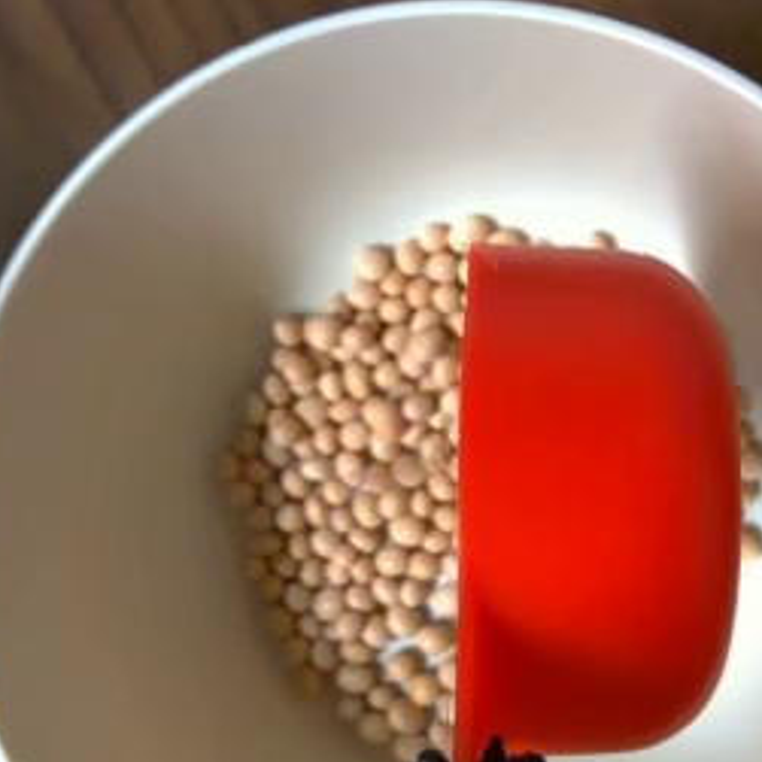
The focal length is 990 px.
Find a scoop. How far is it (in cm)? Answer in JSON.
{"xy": [602, 402], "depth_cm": 9.8}
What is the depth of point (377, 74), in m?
0.154
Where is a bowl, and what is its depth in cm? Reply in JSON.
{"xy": [405, 113], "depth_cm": 16.5}
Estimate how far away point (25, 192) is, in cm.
27.0
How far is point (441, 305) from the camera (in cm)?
20.3
